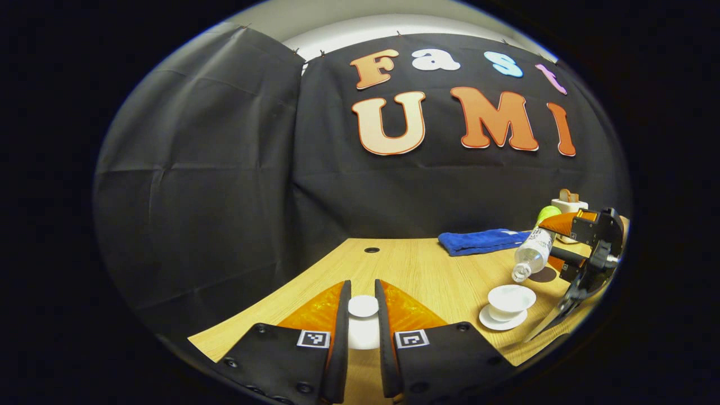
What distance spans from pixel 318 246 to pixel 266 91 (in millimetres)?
908

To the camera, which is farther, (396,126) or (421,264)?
(396,126)

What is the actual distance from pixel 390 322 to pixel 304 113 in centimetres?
100.9

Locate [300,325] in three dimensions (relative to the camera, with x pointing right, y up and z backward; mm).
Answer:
(-35, -80, -78)

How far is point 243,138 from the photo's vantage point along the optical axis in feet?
1.66

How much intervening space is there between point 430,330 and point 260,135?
774 millimetres

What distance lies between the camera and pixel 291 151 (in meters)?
0.80

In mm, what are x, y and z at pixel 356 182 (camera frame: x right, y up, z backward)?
(-19, 108, -790)

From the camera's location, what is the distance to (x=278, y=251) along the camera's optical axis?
632 mm

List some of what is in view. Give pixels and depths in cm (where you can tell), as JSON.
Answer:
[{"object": "teacup", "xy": [511, 298]}, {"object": "lid", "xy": [363, 306], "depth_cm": 10.4}]

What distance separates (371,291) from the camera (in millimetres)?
367

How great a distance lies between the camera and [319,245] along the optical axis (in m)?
0.89

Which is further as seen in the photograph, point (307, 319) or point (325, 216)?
point (325, 216)

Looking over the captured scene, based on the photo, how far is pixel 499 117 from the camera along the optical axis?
48.8cm

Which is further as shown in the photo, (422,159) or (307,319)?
(422,159)

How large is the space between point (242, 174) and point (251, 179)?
4.5 centimetres

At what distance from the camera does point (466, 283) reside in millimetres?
339

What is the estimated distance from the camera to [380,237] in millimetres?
796
